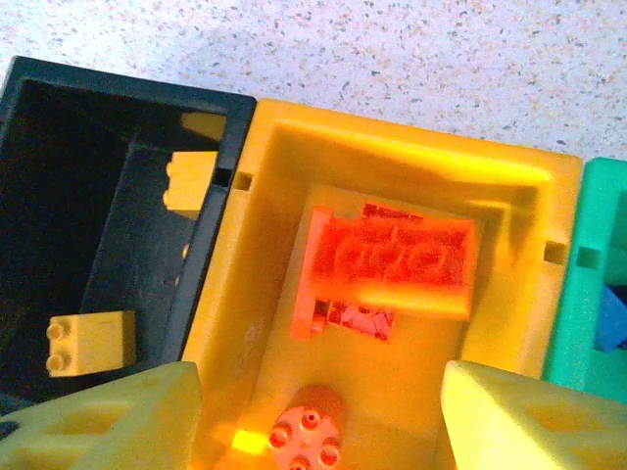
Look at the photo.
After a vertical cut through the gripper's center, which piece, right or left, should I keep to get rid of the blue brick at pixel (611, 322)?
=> left
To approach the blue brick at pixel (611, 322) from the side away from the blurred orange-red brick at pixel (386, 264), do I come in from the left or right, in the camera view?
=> right
